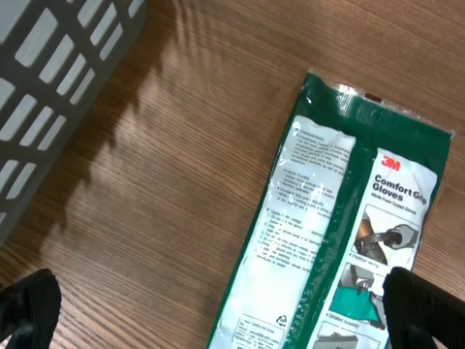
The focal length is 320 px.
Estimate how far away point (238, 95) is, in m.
0.265
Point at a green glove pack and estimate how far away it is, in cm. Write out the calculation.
Location: (351, 190)
Edge pixels: (257, 209), (411, 265)
Apparent size = √((411 - 257)² + (265 - 209)²) = 164 px
Real size ≈ 12.9 cm
Depth = focal length × real size / apparent size = 320 × 12.9 / 164 = 25.2 cm
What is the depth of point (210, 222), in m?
0.254
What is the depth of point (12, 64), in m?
0.134
